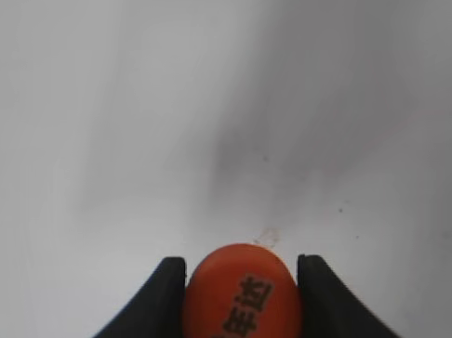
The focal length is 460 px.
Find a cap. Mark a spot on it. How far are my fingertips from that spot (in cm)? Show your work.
Where the fingertips would meet: pixel (243, 291), depth ≈ 12.1 cm
Cap: pixel (241, 310), depth ≈ 9.9 cm
Ahead = object depth - fingertip depth = 9.9 - 12.1 = -2.2 cm
Right of the fingertips ≈ 0.0 cm
Down from the fingertips ≈ -0.1 cm
Total distance = √(ahead² + right² + down²) = √((-2.2)² + 0.0² + (-0.1)²) = 2.2 cm
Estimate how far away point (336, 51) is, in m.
0.140
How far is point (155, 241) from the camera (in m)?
0.157
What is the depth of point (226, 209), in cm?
15.3
